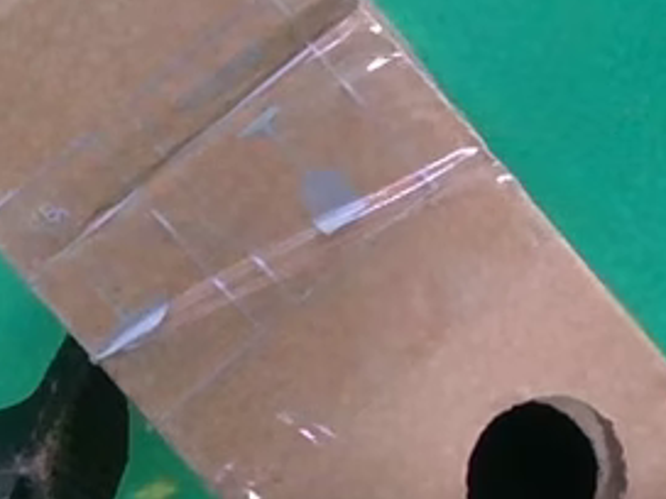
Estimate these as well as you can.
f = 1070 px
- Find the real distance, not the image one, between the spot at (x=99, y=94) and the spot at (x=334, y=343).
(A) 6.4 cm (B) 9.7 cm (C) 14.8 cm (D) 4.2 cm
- D
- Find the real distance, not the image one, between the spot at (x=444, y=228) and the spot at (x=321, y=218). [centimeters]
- 1.5 cm
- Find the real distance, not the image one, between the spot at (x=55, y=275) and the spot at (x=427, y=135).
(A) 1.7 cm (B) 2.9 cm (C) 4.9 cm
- C
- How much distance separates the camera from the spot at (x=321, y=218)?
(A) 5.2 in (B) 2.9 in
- A
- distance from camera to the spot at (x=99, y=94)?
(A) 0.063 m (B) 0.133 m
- B
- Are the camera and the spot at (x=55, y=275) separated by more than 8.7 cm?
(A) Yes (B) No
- A
